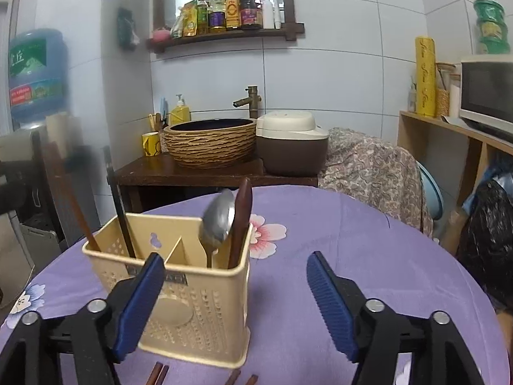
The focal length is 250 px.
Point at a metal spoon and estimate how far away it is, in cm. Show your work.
Location: (218, 216)
Endpoints: (201, 223), (230, 230)
Apparent size = √((230 − 201)² + (230 − 223)²) = 30 px
True size ≈ 2.6 cm
Distance from the camera = focal length × true size ÷ apparent size = 250 × 2.6 ÷ 30 = 21.7 cm
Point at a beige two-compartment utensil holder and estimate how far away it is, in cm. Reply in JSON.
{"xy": [190, 294], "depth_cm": 17.6}
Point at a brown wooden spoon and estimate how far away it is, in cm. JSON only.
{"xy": [241, 212], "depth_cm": 20.6}
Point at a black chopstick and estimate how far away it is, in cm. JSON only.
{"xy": [121, 208], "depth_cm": 23.8}
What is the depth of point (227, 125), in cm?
108.1
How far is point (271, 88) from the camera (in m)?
1.111
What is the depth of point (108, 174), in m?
0.235
